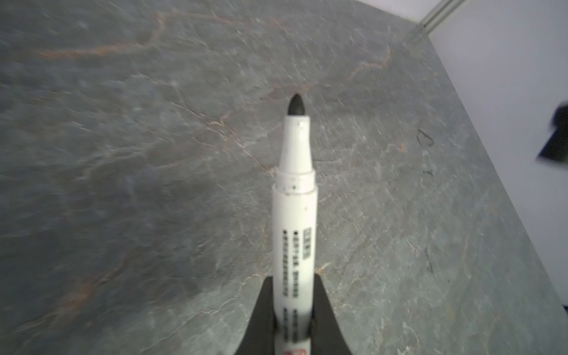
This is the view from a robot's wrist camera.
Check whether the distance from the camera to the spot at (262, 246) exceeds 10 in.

No.

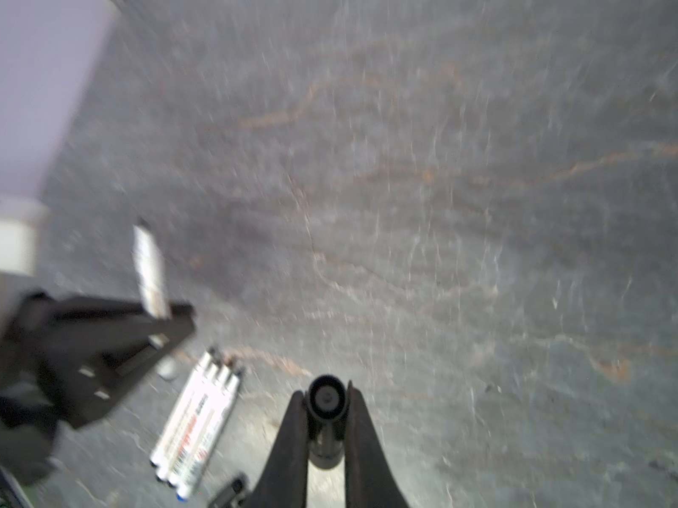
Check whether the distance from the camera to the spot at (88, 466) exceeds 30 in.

No.

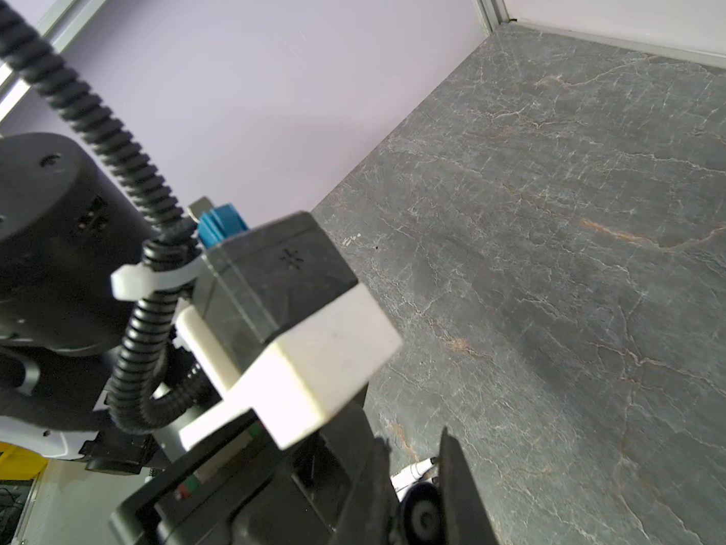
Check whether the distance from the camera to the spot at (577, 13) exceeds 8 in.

Yes.

